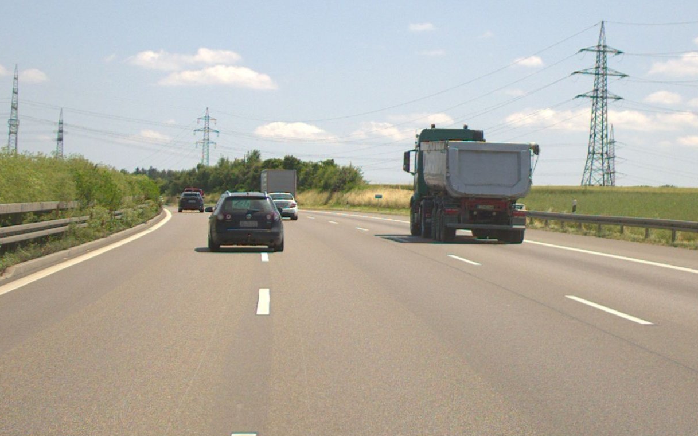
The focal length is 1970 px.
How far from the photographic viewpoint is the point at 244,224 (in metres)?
45.7

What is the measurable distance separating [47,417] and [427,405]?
2763 millimetres

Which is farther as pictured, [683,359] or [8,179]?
[8,179]

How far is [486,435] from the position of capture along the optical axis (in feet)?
41.3

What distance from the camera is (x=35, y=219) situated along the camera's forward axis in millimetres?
41351

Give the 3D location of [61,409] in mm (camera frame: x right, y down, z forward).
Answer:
(-2039, 1350, 13930)

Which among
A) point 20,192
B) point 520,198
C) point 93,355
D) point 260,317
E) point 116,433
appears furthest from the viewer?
point 520,198

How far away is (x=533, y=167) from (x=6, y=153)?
20.7 meters

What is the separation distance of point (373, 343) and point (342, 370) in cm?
288

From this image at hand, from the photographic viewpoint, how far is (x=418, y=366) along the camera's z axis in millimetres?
17463

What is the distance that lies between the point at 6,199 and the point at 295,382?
70.5 feet

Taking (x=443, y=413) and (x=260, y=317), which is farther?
(x=260, y=317)

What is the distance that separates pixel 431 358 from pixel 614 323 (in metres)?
5.85

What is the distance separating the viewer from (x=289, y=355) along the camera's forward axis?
60.6 ft

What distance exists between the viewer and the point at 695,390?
15651mm

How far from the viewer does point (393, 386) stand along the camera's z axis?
15.7 metres

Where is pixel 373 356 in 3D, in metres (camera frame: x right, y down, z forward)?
(0.23, 1.29, 18.50)

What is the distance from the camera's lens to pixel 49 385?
15.6 m

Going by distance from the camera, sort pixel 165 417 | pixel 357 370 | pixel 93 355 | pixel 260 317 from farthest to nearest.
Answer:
pixel 260 317
pixel 93 355
pixel 357 370
pixel 165 417

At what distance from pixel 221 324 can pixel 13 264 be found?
41.1ft

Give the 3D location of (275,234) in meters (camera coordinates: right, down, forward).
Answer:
(-1.71, 0.38, 45.72)

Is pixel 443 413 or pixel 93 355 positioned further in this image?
pixel 93 355

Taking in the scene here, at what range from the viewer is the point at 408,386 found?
1573cm
